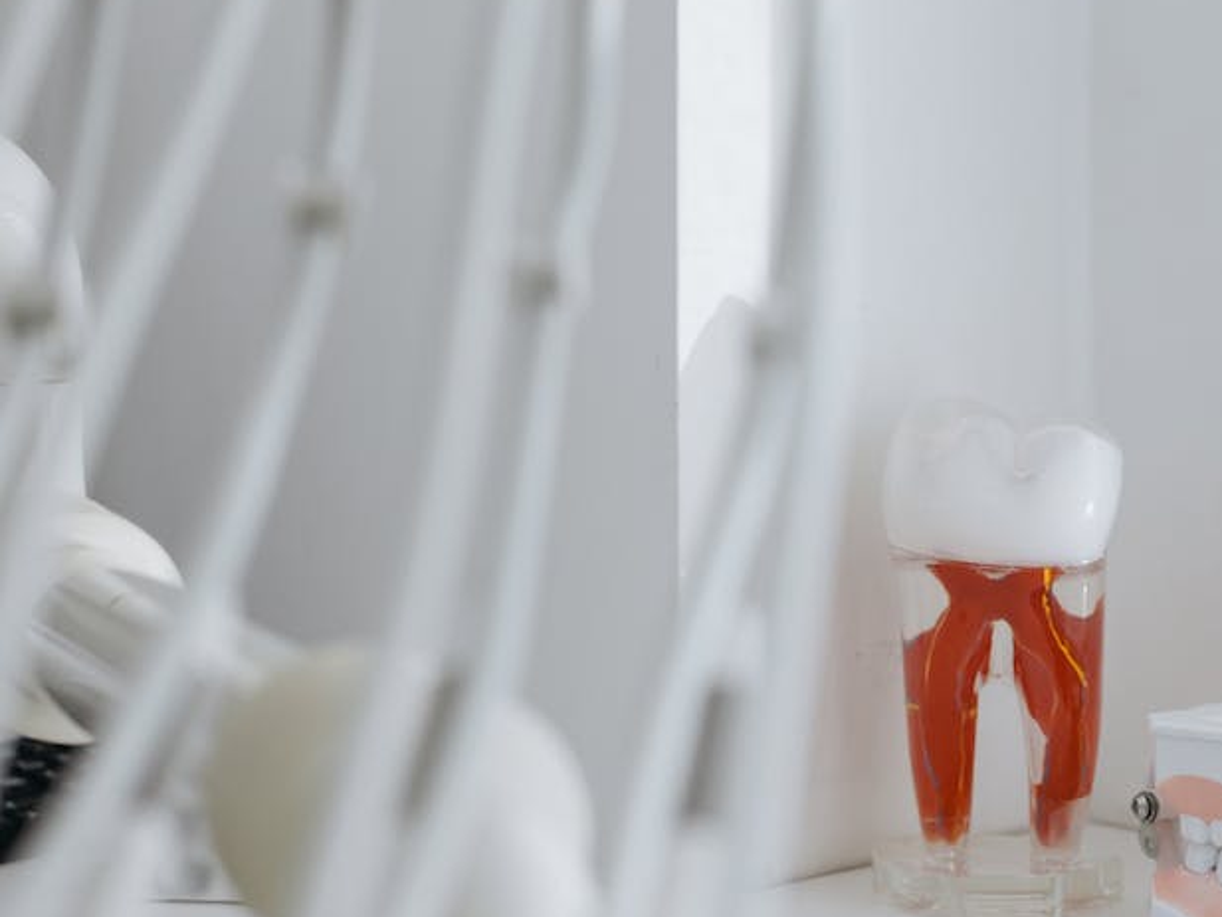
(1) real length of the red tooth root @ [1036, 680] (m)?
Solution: 0.071 m.
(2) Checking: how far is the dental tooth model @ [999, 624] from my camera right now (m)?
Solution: 0.958 m.
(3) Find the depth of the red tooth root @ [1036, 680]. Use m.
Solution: 0.953 m.
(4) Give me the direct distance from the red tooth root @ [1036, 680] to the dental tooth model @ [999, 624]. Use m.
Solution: 0.017 m.
